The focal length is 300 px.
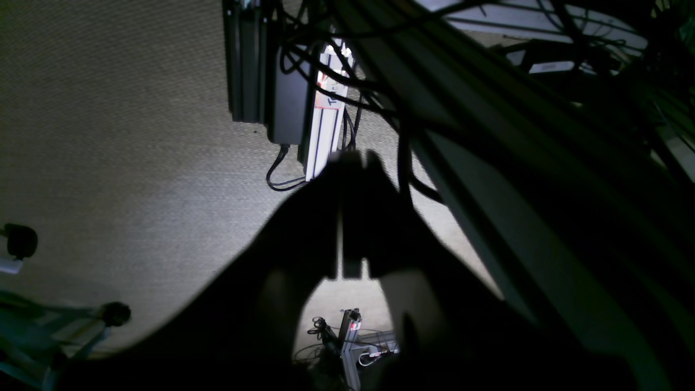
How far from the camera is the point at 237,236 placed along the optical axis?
846 millimetres

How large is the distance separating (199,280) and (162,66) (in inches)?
26.55

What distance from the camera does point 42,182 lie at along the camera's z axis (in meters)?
0.624

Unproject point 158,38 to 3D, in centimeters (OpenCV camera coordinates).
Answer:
(-32.9, -27.1, 49.5)

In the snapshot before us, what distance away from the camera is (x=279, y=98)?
0.527m

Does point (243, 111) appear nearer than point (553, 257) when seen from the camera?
No

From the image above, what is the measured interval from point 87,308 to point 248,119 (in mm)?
907

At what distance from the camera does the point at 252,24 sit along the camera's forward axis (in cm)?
46.0

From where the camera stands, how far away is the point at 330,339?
4.820 feet

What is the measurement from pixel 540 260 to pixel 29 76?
0.768 m

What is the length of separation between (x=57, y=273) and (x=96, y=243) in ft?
0.612

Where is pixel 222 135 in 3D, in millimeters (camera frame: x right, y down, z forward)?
(-279, -135, 631)

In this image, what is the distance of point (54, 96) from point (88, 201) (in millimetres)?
257

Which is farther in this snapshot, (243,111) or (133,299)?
(133,299)

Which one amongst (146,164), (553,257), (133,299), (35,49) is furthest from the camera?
(133,299)

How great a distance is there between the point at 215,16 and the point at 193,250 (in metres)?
0.624

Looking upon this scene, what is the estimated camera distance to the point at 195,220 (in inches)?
30.52

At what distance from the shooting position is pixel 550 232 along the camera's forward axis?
110 mm

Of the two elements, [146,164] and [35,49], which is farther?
[146,164]

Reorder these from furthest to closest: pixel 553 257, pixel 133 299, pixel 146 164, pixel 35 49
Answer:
pixel 133 299 → pixel 146 164 → pixel 35 49 → pixel 553 257

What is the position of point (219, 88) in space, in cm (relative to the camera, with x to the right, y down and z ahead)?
(-25.7, -21.2, 56.6)

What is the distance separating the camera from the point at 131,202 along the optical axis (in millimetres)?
701

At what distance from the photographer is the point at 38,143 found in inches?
22.30
